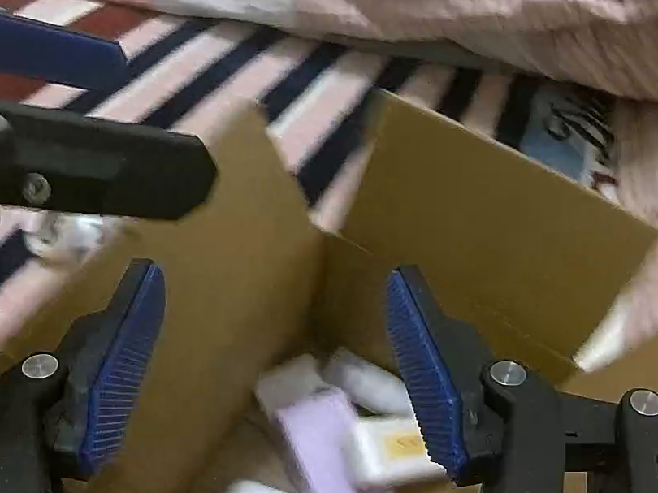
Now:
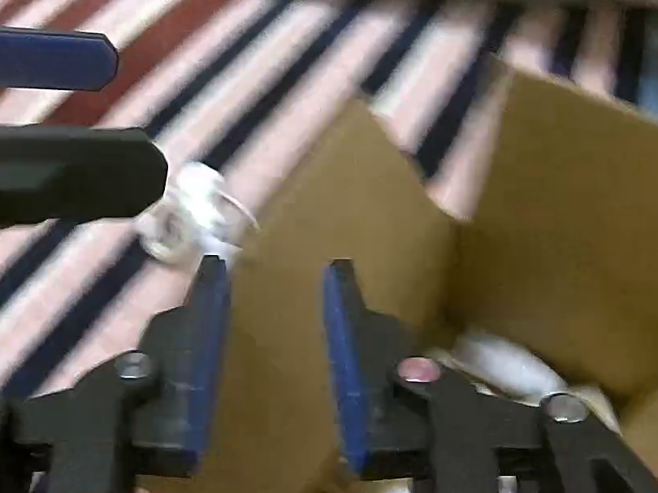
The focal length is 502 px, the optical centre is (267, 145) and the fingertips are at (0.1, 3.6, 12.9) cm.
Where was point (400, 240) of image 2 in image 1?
[278, 257]
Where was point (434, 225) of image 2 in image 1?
[311, 246]
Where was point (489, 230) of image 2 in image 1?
[359, 250]
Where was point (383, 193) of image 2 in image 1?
[267, 211]
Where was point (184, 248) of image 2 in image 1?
[61, 248]
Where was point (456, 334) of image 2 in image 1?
[327, 354]
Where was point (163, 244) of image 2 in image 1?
[45, 242]
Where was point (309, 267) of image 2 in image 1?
[198, 275]
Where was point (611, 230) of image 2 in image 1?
[475, 255]
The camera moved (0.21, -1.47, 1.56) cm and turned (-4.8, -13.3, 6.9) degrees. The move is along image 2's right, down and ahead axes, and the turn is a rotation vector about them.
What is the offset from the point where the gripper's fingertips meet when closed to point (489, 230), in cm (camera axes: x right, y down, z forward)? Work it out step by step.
Match in image 1: (359, 250)
Lens distortion: too large to triangulate
Depth ~ 18.5 cm
Right of the camera ~ 8.9 cm
Down from the camera ~ 3.4 cm
Offset = (right, down, depth) - fingertips = (8.9, 3.4, 18.5) - (0.1, 3.6, 12.9) = (8.8, -0.2, 5.6) cm
Between the fingers? no
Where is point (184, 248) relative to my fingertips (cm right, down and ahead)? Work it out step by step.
Match in image 1: (61, 248)
Lens distortion: too large to triangulate
Depth ~ 32.3 cm
Right of the camera ~ -5.5 cm
Down from the camera ~ 6.8 cm
Offset = (right, down, depth) - fingertips = (-5.5, 6.8, 32.3) - (0.1, 3.6, 12.9) = (-5.6, 3.2, 19.4) cm
Between the fingers? no
